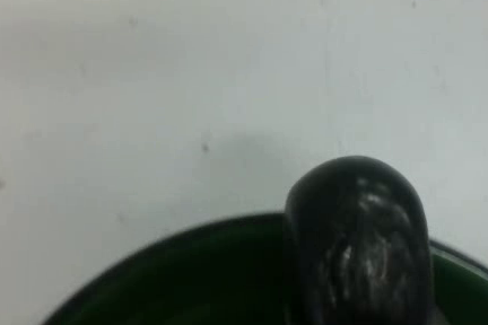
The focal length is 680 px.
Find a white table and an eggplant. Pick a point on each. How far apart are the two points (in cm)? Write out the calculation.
White table: at (111, 79), depth ≈ 27.9 cm
Eggplant: at (360, 269), depth ≈ 14.9 cm
Difference in the image plane ≈ 10.4 cm
Depth difference = 27.9 - 14.9 = 13.0 cm
Distance = √(difference in the image plane² + depth difference²) = √(10.4² + 13.0²) = 16.6 cm
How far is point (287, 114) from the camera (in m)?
0.276
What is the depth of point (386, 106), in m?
0.276
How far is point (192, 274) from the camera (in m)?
0.247
